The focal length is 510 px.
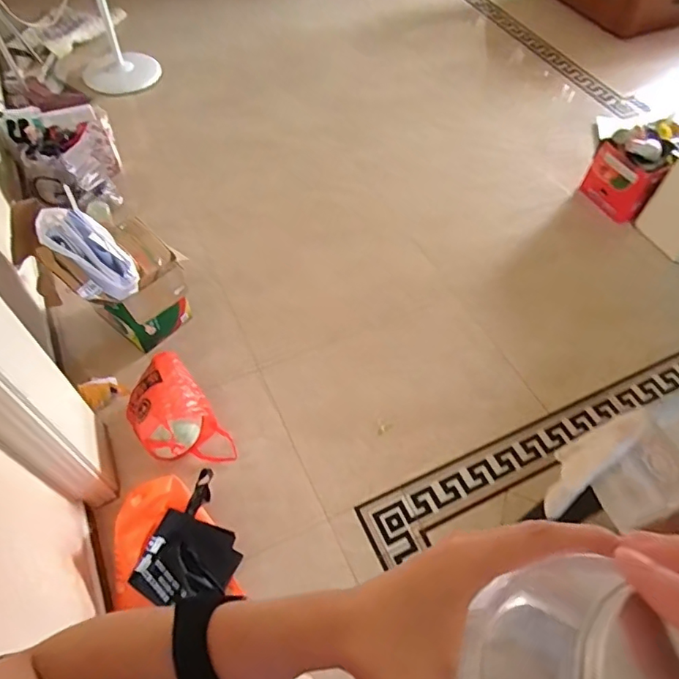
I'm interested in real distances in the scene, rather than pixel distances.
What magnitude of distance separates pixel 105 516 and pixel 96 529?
1.43 inches

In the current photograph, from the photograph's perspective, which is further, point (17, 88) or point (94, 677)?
point (17, 88)

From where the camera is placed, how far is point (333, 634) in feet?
0.835

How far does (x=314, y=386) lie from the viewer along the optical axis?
1.613 meters

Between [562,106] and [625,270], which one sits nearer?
[625,270]

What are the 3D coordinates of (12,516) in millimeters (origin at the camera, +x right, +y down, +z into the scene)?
(-635, 343, 997)

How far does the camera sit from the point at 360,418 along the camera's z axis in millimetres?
1548

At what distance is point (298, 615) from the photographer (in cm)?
26.5

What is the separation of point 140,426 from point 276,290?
674mm

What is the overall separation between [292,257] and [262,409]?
27.08 inches

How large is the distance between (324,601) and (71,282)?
132.3cm

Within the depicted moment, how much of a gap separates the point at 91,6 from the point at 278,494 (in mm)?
2172

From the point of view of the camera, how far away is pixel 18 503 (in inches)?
41.39

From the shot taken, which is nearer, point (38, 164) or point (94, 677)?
point (94, 677)

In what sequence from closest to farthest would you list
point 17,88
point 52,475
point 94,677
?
point 94,677, point 52,475, point 17,88

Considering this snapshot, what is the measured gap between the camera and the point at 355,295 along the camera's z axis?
5.985 ft

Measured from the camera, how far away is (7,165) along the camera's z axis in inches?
66.90

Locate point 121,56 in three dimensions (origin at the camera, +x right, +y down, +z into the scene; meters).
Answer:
(-0.951, -1.235, 2.245)

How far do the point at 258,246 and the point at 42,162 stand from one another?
29.47 inches

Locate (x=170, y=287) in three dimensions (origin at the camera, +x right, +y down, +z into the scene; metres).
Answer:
(-0.495, -0.151, 1.503)

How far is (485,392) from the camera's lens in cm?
160.9

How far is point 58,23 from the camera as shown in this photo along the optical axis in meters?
2.138

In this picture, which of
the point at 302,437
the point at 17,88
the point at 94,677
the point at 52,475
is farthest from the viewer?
the point at 17,88
